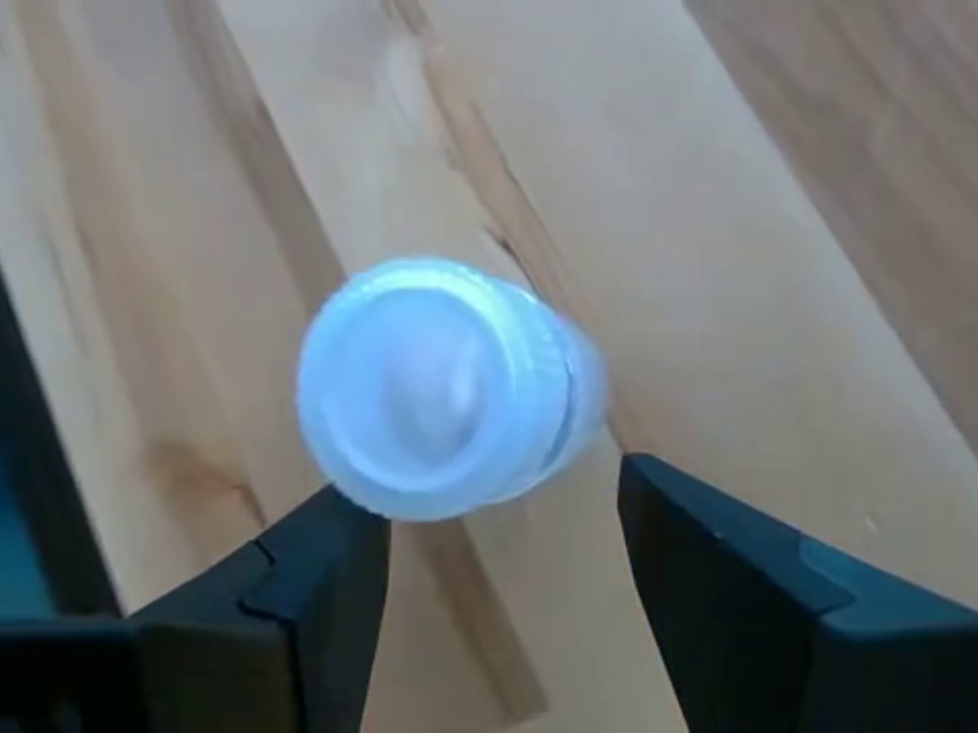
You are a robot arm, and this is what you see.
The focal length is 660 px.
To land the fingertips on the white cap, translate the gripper 1.3 centimeters left, 2.8 centimeters up and 3.2 centimeters back.
